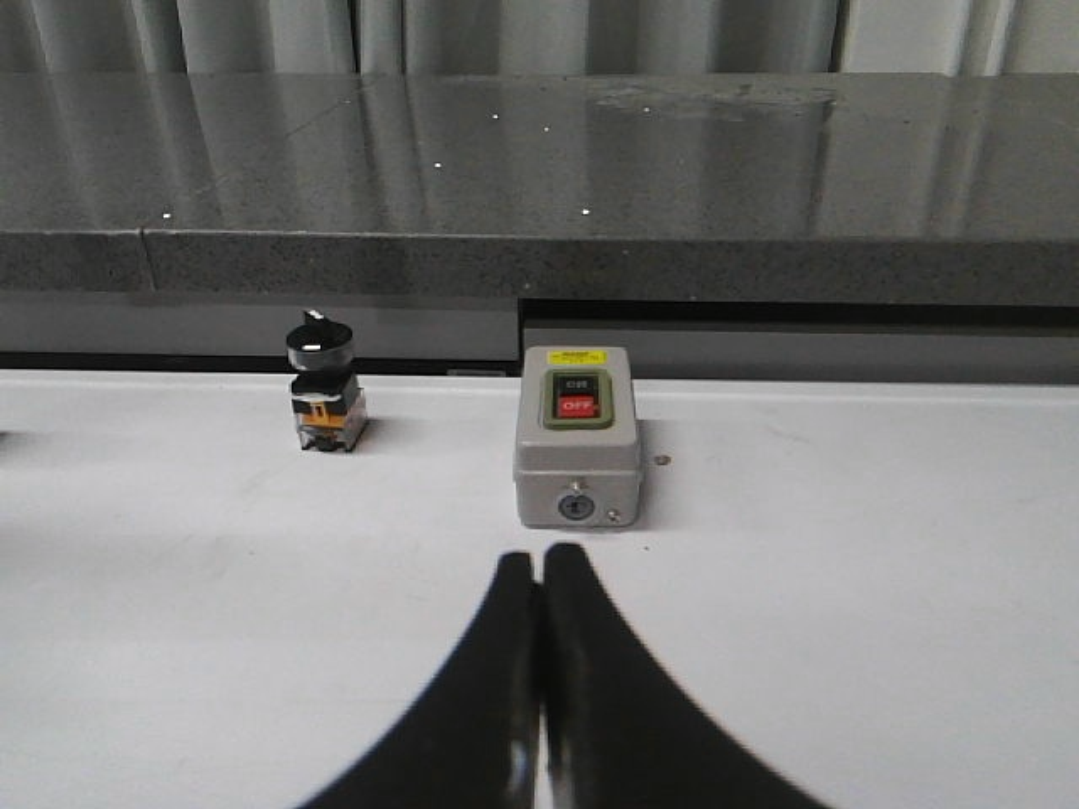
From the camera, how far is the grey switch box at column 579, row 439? About 14.7 inches
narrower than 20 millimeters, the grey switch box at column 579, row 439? No
